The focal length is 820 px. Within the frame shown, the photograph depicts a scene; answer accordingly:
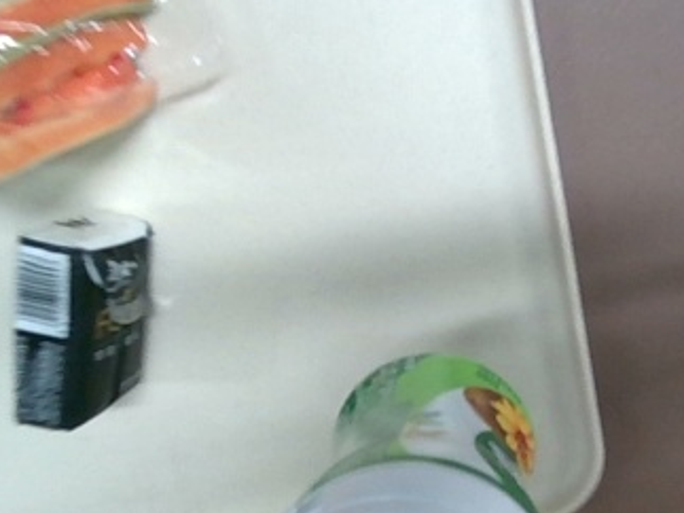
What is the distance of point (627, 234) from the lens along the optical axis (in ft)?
1.025

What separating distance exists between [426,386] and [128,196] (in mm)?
203

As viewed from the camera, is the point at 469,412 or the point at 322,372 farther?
the point at 322,372

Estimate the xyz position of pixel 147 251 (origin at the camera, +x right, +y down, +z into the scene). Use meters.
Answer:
(-0.078, -0.001, 0.349)

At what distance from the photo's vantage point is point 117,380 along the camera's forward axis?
13.58 inches

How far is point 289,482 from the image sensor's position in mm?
366

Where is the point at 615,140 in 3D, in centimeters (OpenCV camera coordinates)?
(10.5, -4.5, 30.6)

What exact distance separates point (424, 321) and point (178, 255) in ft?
0.346

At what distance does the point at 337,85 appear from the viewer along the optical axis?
1.063 ft

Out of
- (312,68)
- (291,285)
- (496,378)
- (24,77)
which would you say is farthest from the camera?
(291,285)

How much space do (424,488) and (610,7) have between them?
226mm

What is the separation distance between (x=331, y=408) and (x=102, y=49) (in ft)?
0.541

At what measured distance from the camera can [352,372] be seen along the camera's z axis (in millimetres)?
348

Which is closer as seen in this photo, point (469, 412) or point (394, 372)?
point (469, 412)

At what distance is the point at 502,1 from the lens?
303 mm

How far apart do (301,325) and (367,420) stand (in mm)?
172

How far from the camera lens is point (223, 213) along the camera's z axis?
34.5cm

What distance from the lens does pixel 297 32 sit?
32.3cm

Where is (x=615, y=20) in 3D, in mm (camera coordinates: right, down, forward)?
(101, -88, 298)

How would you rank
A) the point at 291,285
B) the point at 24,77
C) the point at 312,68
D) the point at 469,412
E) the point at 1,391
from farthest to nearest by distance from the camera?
the point at 1,391 > the point at 291,285 > the point at 312,68 > the point at 24,77 > the point at 469,412

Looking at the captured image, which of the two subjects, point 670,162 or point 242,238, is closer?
point 670,162

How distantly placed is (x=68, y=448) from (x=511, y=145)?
24.0 centimetres

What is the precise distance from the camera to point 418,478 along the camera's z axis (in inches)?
5.39
